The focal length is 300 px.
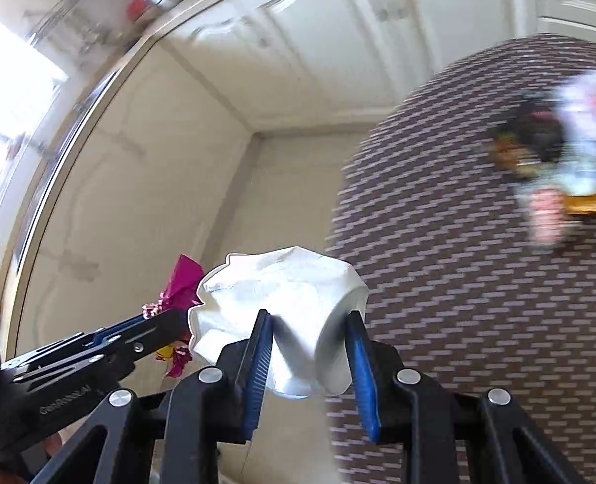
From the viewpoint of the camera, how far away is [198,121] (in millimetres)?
1095

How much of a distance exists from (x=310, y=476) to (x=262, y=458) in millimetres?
188

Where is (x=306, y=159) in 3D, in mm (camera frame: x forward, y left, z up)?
(1241, -35, 346)

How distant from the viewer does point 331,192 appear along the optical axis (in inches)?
43.91

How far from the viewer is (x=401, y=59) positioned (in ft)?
2.359

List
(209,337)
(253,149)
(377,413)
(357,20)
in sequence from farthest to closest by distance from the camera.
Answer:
(253,149) > (357,20) > (209,337) > (377,413)

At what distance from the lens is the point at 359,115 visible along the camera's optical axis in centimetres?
104.1

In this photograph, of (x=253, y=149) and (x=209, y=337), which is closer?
(x=209, y=337)

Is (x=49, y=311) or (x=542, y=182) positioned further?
(x=49, y=311)

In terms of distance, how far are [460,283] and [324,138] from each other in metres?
1.147

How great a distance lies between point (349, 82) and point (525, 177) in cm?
85.4

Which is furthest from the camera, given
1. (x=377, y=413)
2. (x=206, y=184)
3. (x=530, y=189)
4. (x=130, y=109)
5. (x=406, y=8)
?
(x=206, y=184)

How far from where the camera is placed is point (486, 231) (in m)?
0.187

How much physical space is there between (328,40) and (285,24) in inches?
5.30

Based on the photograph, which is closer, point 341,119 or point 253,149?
point 341,119

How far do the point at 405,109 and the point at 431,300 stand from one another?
0.182m

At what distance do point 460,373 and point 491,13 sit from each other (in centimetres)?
76.7

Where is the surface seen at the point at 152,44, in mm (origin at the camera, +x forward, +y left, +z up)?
(829, 528, 710)

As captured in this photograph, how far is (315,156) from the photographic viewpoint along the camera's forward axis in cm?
122.5

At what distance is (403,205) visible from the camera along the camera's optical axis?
228 millimetres

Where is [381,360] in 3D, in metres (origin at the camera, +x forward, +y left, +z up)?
(0.085, -0.025, -0.036)

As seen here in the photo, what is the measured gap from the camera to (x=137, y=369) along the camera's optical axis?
98.9 cm

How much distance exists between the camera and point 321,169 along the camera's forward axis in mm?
1182
